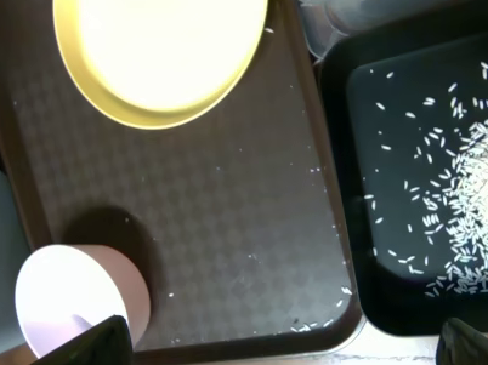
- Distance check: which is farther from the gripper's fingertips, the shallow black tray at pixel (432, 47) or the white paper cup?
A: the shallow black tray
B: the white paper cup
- B
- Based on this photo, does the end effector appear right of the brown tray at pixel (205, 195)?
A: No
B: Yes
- B
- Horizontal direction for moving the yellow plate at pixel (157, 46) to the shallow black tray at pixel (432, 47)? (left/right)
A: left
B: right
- B
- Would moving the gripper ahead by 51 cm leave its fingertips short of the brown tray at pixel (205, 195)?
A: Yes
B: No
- B
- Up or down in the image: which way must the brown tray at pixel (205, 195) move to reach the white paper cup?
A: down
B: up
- A
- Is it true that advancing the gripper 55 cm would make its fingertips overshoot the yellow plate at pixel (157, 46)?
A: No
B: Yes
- B
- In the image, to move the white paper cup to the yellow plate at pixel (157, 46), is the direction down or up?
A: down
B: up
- B
